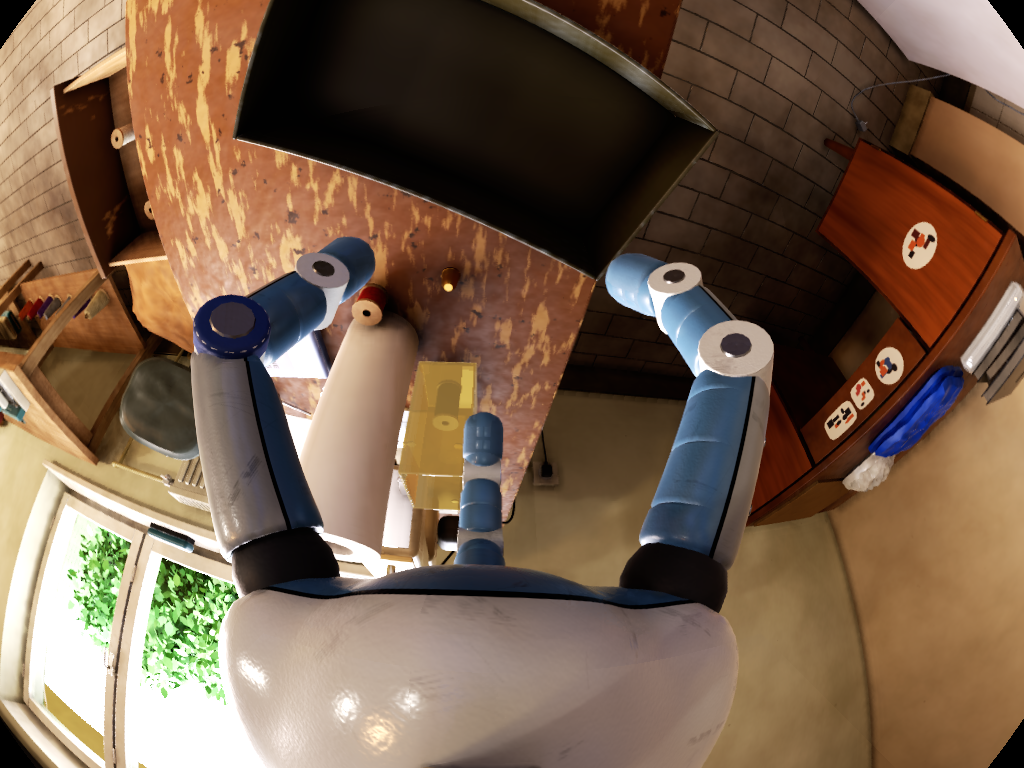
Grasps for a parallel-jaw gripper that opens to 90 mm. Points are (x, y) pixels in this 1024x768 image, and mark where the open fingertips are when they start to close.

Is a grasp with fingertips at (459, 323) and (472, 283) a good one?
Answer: No

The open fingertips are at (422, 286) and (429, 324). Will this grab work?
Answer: No

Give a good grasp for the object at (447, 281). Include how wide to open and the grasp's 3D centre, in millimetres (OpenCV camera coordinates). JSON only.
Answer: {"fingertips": [[445, 297], [457, 253]], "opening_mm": 53, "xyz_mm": [-58, -103, 339]}

